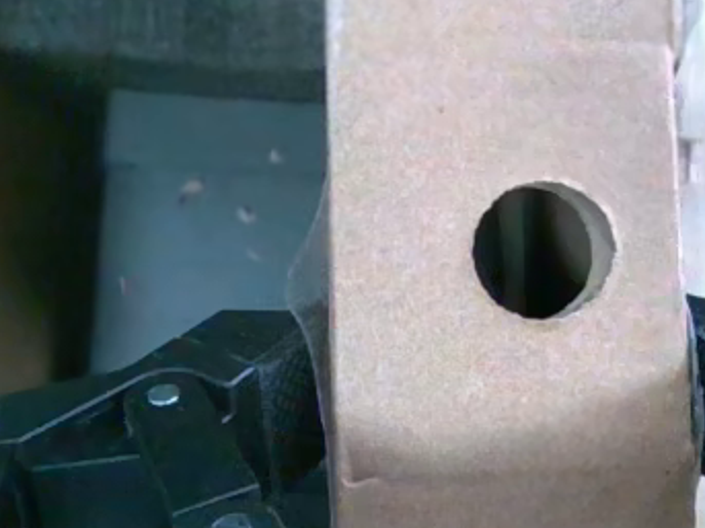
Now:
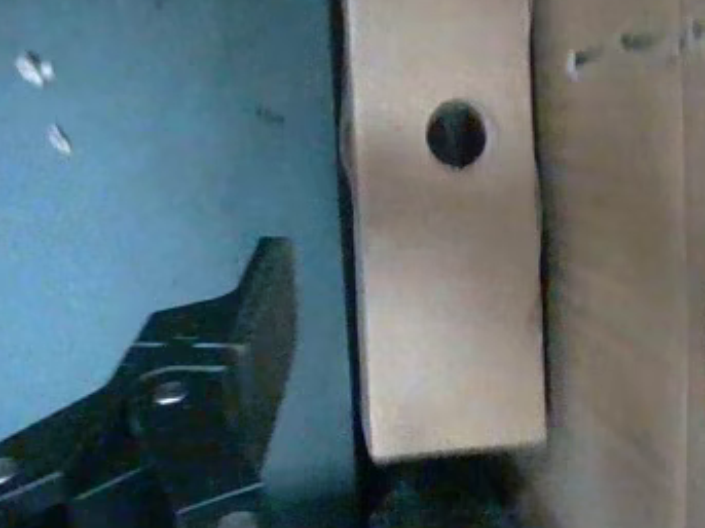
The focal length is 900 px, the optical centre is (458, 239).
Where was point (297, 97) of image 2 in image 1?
hidden
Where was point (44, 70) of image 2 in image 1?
[249, 215]
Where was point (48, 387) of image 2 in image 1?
hidden
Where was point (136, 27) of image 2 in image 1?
[298, 198]
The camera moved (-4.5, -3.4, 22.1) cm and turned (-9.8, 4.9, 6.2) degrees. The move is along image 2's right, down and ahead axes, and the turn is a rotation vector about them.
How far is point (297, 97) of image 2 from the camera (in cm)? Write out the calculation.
In image 1: hidden, so can't triangulate
Depth ≈ 27.3 cm
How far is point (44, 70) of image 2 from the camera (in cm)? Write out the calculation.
In image 1: (249, 215)
Lens distortion: small
Without the rotation = (249, 215) rotated by (9.8, -4.9, -6.2) degrees = (152, 85)
Shift in x = 152 - 44 = 108 px
Pixels from centre = 152 - 458 = -306 px
Depth = (focal length · move right - pixels from centre · move ahead) / shift = (900 · (-4.5) - (-306) · 22.1) / 108 = (-4050 - (-6762.6)) / 108 = 2712.6 / 108 = 25.1 cm
